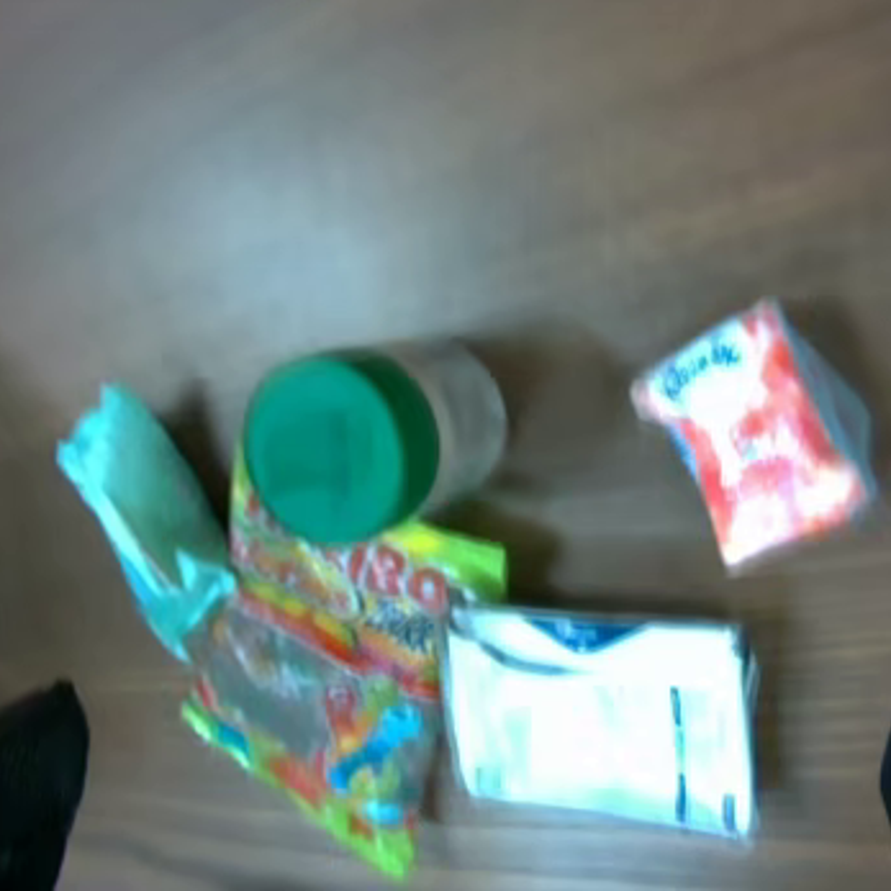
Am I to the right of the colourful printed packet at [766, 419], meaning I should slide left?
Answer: no
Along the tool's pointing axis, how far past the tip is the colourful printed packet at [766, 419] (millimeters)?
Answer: roughly 170 millimeters
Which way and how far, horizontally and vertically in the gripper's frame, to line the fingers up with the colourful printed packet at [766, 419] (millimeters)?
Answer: right: 89 millimeters, down: 37 millimeters
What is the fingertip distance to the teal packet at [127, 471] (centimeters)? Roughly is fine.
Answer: roughly 33 centimeters
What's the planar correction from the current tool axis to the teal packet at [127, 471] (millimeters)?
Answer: left: 166 millimeters, down: 108 millimeters
